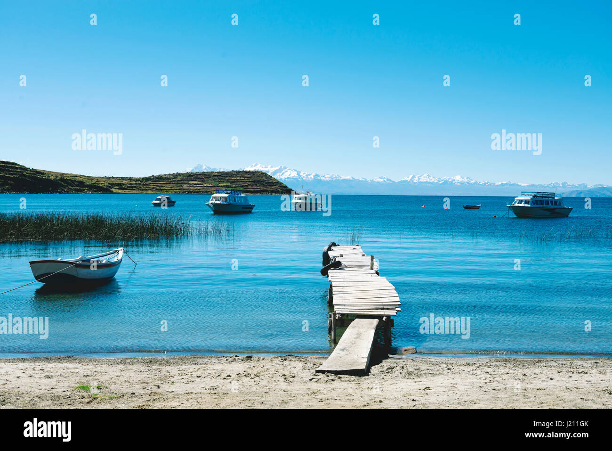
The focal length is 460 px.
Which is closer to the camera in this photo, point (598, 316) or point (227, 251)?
point (598, 316)

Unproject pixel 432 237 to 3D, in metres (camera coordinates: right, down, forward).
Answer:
(14.51, 1.35, 52.69)

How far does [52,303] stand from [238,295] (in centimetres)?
792

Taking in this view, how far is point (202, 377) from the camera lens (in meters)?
10.1

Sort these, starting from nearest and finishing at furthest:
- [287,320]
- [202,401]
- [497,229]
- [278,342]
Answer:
[202,401], [278,342], [287,320], [497,229]

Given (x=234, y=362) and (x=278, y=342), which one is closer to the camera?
(x=234, y=362)

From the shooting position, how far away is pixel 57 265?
72.1ft

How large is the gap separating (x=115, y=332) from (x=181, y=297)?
19.0 ft

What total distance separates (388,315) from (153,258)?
2408 centimetres

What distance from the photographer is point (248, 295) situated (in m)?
21.4

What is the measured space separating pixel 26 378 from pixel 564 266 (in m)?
33.5

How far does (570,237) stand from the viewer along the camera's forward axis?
5428 cm

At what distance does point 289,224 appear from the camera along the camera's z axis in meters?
74.8

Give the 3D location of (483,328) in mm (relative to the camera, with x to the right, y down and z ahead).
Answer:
(6215, 3599, 16094)

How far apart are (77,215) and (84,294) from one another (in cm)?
3353

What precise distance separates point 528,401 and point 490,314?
10.8m

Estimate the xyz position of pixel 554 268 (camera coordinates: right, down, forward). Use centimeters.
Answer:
(1698, 296, 3133)

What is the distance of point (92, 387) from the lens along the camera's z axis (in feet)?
30.2

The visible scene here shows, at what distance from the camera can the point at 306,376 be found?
9781 millimetres

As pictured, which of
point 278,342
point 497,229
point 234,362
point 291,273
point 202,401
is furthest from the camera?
point 497,229

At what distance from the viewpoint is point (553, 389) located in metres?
8.91

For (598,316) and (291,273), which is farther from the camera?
(291,273)
